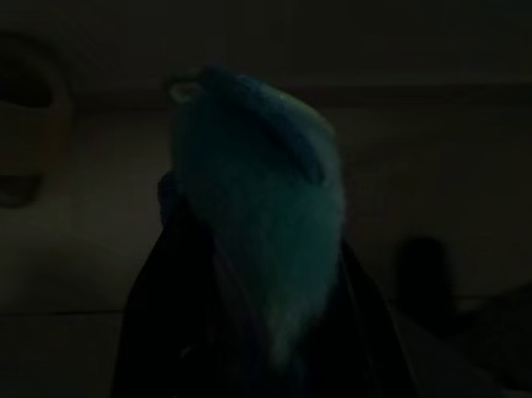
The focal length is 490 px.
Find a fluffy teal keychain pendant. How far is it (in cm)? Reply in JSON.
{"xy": [256, 161], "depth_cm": 6.8}
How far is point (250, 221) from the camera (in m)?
0.065
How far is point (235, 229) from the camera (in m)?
0.066
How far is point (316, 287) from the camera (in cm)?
6.5
